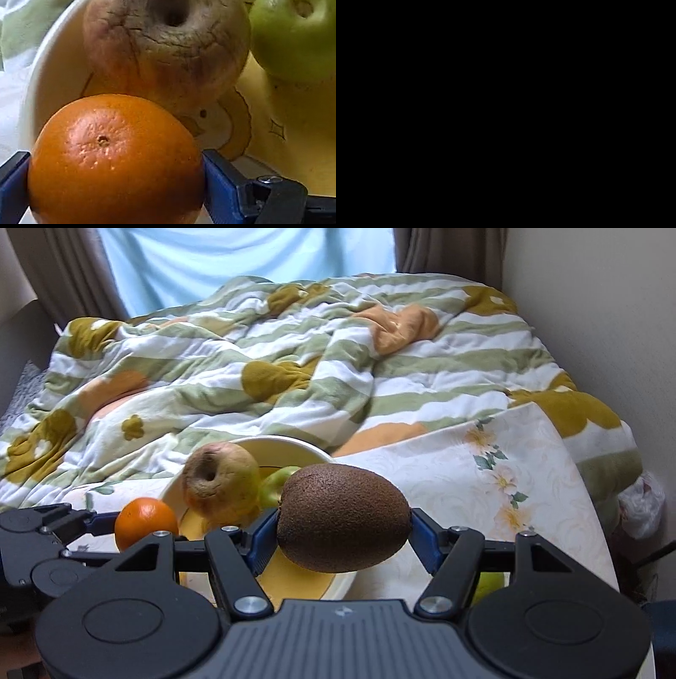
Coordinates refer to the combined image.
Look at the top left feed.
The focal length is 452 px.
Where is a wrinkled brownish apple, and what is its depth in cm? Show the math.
Pixel: (169, 29)
Endpoints: (82, 13), (247, 52)
Size in the image = √((247 - 82)² + (52 - 13)²) = 170 px
Actual size ≈ 7.0 cm
Distance = focal length × actual size / size in the image = 452 × 7.0 / 170 = 18.6 cm
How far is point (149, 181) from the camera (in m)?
0.12
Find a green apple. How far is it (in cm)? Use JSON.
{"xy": [301, 26], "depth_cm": 18.7}
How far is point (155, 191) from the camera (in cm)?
11.5
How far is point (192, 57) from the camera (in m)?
0.17
